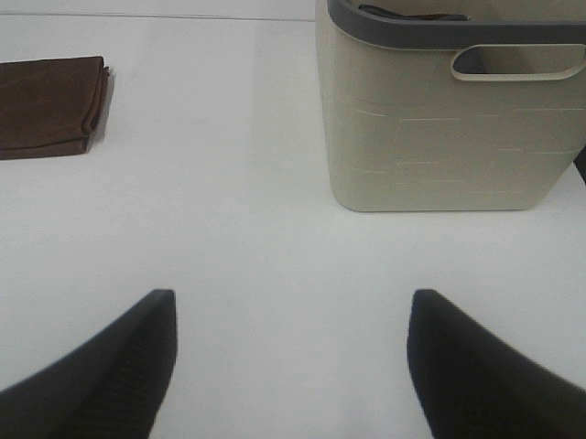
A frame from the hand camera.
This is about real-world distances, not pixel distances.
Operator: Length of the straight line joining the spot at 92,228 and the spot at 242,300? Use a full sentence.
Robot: The spot at 92,228 and the spot at 242,300 are 17.0 cm apart.
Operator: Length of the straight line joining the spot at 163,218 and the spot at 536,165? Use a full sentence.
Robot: The spot at 163,218 and the spot at 536,165 are 34.5 cm apart.
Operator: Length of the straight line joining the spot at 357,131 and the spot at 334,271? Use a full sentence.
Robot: The spot at 357,131 and the spot at 334,271 are 13.1 cm apart.
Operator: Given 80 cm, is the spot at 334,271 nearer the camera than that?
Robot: yes
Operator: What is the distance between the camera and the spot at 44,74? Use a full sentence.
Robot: The scene depth at the spot at 44,74 is 57.1 cm.
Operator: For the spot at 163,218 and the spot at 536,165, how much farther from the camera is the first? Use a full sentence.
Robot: Subtracting the depth of the spot at 536,165 from that of the spot at 163,218 gives 6.4 cm.
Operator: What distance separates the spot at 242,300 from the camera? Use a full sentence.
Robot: The spot at 242,300 appears at a camera distance of 39.9 cm.
